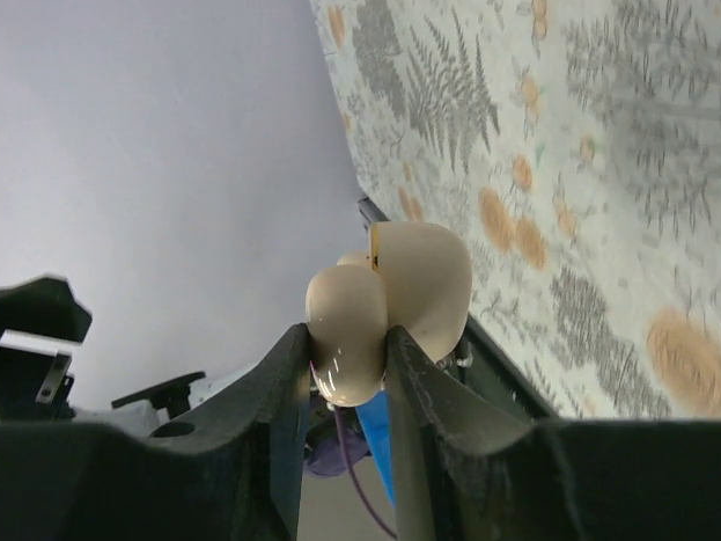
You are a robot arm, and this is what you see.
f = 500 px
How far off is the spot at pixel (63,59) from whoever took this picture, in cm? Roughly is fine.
65 centimetres
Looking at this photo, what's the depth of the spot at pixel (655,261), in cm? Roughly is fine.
18 centimetres
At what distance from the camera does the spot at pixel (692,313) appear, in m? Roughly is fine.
0.17 metres
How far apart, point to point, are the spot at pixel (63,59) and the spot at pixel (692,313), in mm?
752 millimetres
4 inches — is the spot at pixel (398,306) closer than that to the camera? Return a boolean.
false
